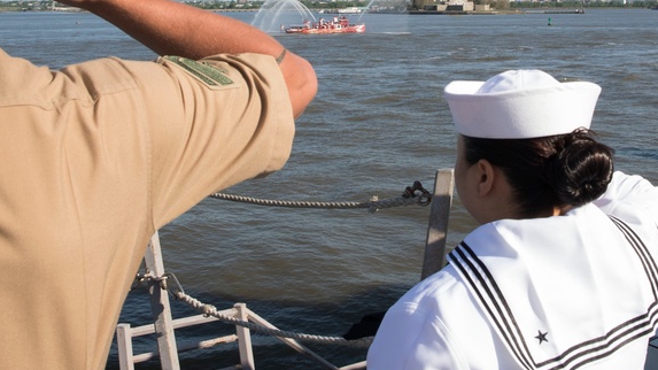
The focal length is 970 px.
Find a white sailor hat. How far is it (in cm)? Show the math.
Position in the image: (520, 106)
Edge pixels: (450, 107), (596, 103)
Span in pixels = sqrt((596 - 450)**2 + (107 - 103)**2) = 146 px
Physical span ~ 25.0 cm
Depth = focal length * physical span / span in pixels = 970 * 25.0 / 146 = 166.1 cm
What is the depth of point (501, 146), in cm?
167.8
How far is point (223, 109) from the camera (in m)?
1.386
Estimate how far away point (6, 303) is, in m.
1.185
